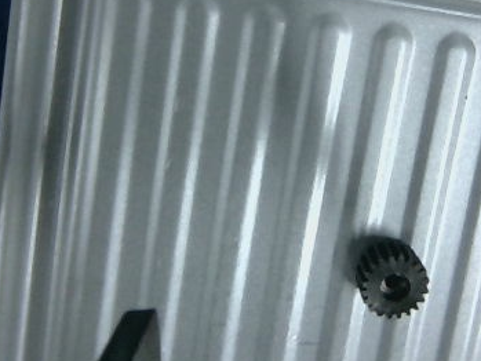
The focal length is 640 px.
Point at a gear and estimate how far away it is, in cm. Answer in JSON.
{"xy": [392, 274], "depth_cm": 19.8}
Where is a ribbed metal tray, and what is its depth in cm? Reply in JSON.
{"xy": [250, 88], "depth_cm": 19.6}
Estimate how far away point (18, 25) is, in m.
0.179
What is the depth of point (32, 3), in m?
0.182
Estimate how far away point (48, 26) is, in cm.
18.7
